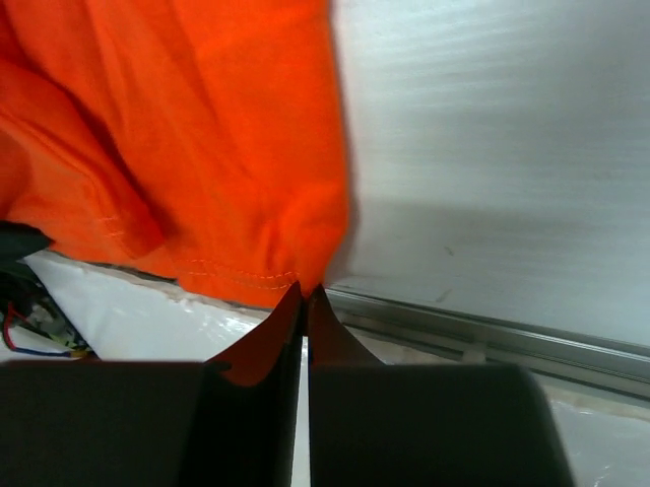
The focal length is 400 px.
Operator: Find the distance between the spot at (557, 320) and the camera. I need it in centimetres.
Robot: 11.5
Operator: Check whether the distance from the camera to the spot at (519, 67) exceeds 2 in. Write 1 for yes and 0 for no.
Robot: 1
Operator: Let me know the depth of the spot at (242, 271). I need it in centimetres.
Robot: 15.9
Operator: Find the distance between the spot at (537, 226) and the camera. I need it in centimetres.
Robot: 10.1
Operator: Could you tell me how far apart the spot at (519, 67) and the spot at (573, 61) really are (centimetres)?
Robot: 1.0
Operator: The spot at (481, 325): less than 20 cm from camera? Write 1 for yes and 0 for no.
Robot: 1
